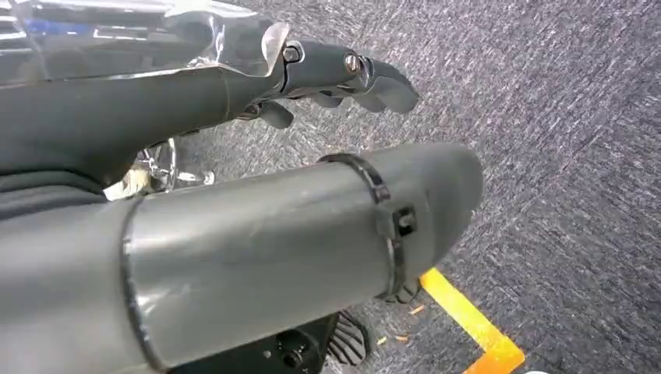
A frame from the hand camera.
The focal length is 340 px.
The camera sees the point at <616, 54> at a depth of 20.1 inches.
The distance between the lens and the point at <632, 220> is 19.2 inches.
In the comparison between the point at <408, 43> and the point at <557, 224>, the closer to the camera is the point at <557, 224>.
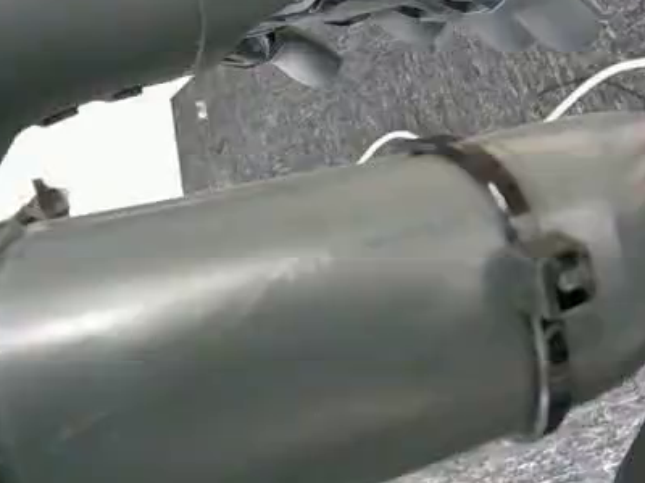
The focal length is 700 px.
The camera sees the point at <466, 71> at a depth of 33.4 inches.
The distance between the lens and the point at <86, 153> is 50.9 inches.
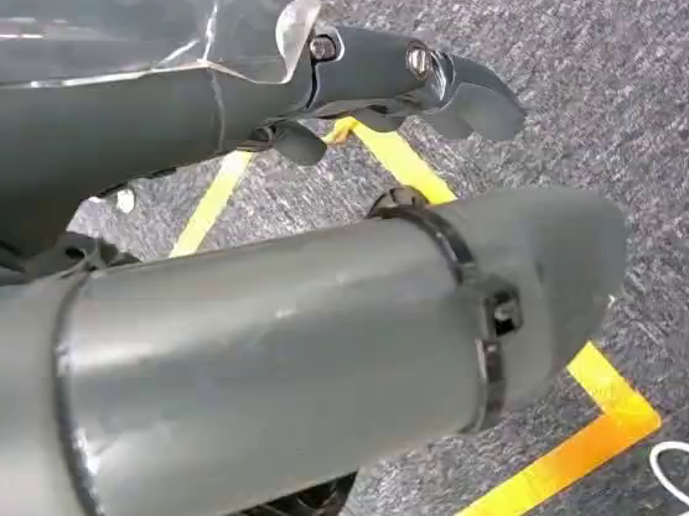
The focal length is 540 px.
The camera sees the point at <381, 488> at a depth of 32.4 inches.
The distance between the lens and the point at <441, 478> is 29.7 inches.
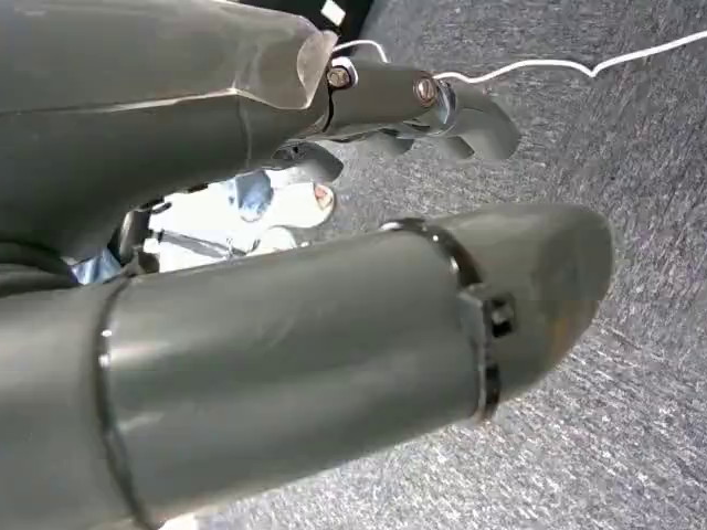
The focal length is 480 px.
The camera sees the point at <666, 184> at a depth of 23.3 inches.
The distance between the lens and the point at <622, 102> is 26.4 inches.
